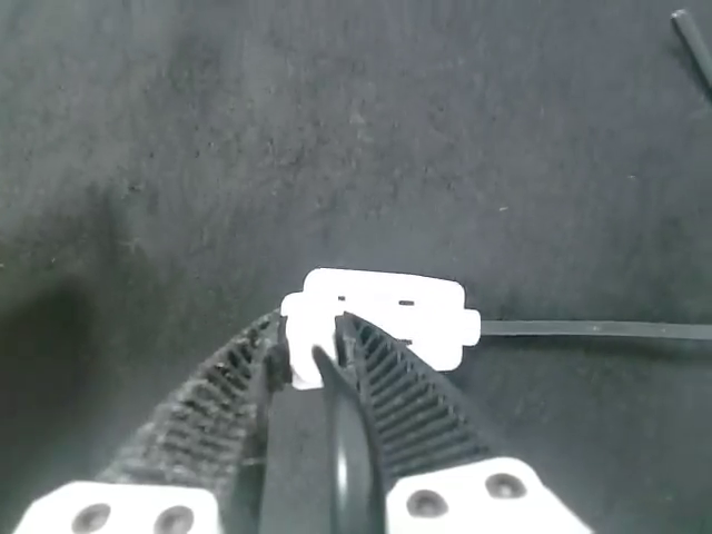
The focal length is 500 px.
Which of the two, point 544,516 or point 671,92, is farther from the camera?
point 671,92

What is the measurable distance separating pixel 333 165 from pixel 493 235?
60 millimetres

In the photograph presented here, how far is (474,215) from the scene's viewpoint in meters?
0.174

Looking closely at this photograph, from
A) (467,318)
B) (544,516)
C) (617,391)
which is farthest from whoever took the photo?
(617,391)

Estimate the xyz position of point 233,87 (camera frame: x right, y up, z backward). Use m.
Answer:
(-0.041, 0.061, -0.179)

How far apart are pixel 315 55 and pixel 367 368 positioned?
0.400ft

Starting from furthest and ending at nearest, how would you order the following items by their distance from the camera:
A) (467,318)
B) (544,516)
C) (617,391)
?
(617,391), (467,318), (544,516)

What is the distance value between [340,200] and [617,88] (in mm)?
106

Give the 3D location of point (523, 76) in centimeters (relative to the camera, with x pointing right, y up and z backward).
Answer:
(6.2, 6.5, -18.0)

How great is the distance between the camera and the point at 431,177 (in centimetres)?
17.6

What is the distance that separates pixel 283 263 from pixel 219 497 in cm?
10.2

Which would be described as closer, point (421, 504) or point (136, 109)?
point (421, 504)

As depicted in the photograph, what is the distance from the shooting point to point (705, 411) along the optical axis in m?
0.166

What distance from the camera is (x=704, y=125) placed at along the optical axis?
17.8 centimetres

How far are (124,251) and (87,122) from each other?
4.7 cm

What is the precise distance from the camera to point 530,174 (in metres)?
0.176

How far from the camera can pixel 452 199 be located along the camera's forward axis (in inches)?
6.89

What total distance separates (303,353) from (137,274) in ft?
0.247

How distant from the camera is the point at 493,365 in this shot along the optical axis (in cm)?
16.7

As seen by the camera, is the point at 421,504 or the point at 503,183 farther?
the point at 503,183

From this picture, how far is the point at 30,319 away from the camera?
0.548ft

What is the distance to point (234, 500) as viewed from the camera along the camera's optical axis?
78mm

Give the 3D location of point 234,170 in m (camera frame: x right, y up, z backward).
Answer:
(-0.040, 0.031, -0.175)
